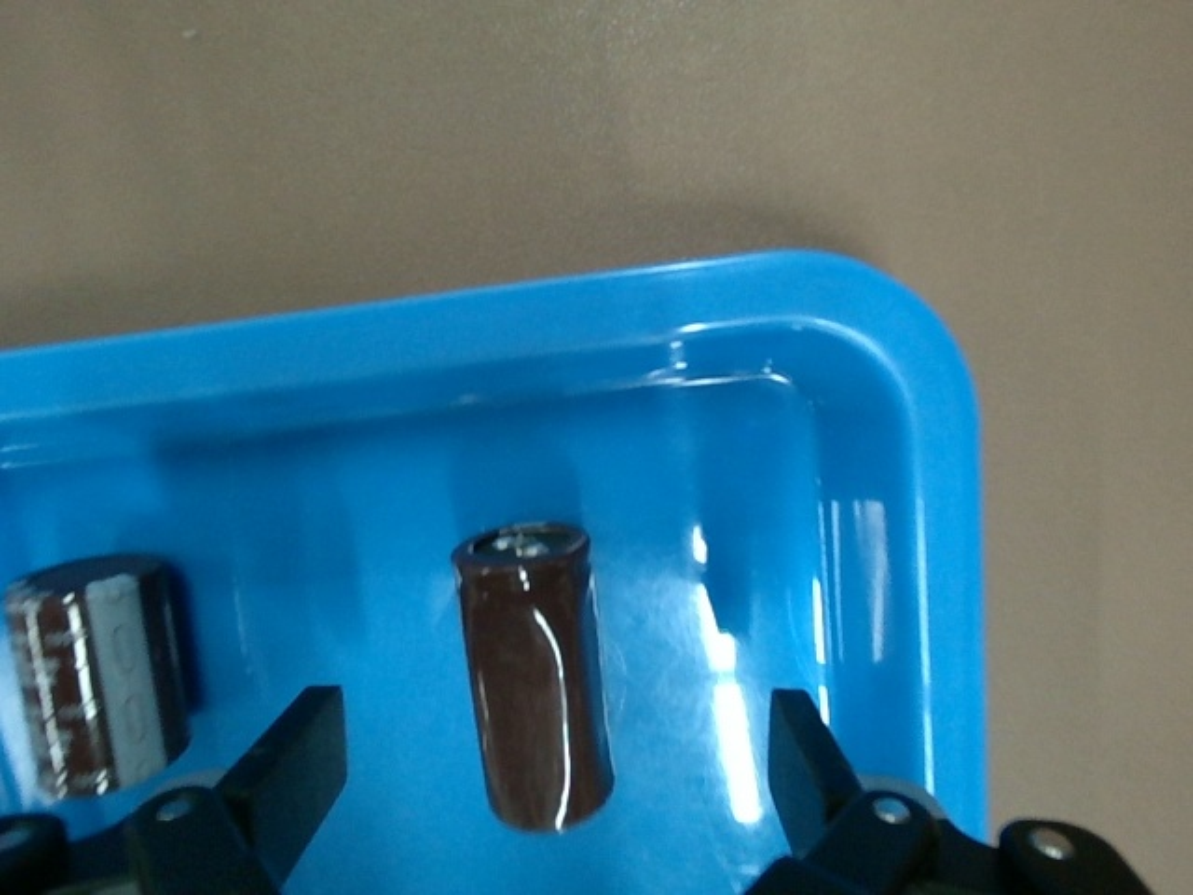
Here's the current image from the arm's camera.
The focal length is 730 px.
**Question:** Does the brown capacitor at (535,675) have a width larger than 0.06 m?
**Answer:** No.

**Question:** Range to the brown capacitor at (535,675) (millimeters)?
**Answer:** The depth is 148 mm.

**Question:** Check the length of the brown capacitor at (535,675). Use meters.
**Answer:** It's 0.067 m long.

